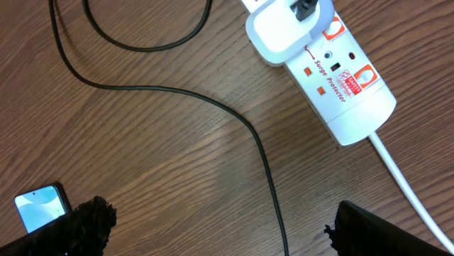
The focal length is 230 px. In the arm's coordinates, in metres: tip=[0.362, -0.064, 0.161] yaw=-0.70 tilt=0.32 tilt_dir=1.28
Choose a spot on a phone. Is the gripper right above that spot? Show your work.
Phone: at (43, 205)
Spot straight below the gripper: (245, 138)
Gap right in the image ≈ -0.271 m
Gap up in the image ≈ -0.099 m
Image right, in the arm's axes = (cos(yaw), sin(yaw)) = (cos(-0.70), sin(-0.70)) = (0.765, -0.644)
Image up, in the arm's axes = (-sin(yaw), cos(yaw)) = (0.644, 0.765)
Move = gap right × image right + gap up × image up = -0.271 × (0.765, -0.644) + (-0.099) × (0.644, 0.765) = (-0.271, 0.099) m
New position = tip + move = (0.362, -0.064) + (-0.271, 0.099) = (0.091, 0.035) m
Distance to move = √((-0.271)² + 0.099²) = 0.289 m
Lined up (within 0.02 m)? 0.289 ≥ 0.02, so no
